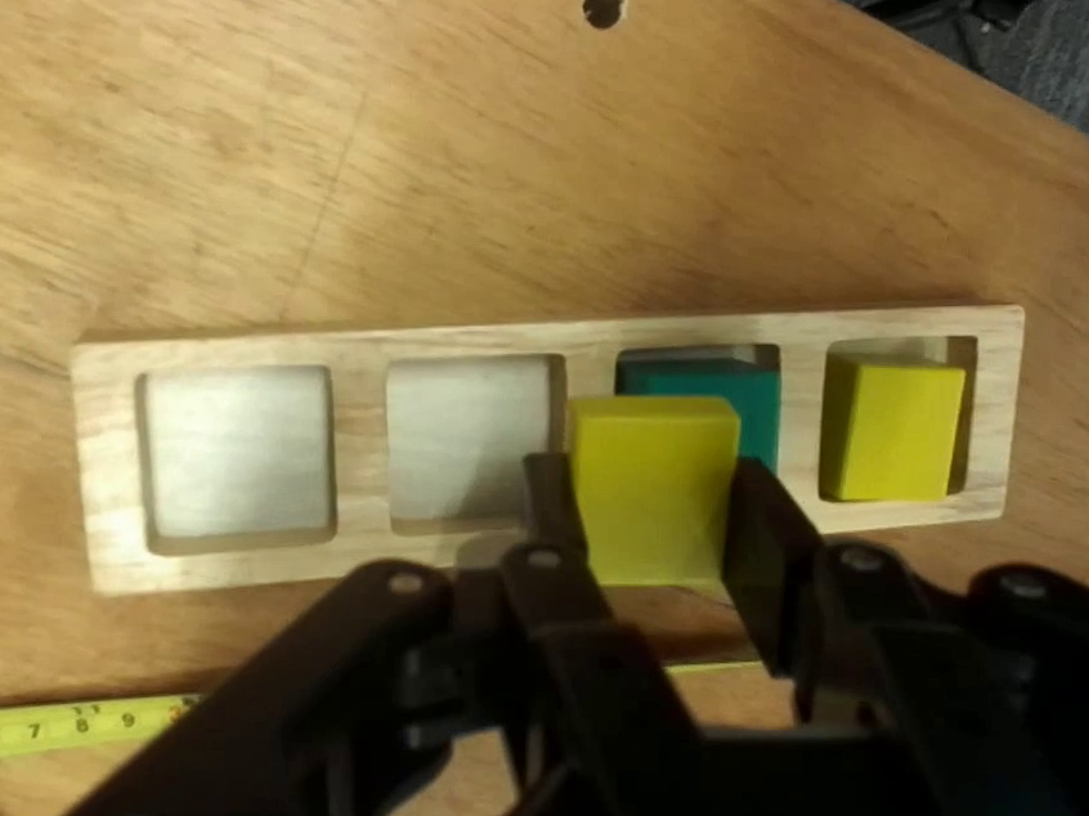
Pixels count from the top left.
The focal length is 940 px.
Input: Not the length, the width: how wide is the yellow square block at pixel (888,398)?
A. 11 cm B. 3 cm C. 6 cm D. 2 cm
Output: B
